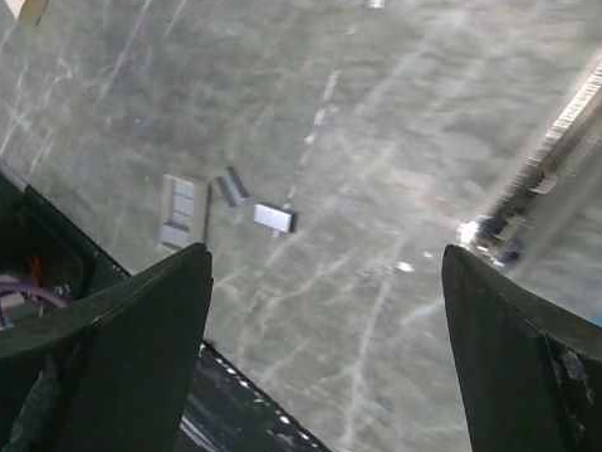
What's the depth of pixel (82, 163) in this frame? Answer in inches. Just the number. 16.8
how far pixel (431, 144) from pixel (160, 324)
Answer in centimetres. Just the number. 18.0
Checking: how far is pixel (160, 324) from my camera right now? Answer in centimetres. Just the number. 11.2
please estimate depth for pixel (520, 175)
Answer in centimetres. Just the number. 20.0
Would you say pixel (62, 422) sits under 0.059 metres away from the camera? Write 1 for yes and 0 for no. 0
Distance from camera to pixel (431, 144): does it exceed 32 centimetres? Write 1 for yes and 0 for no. 0
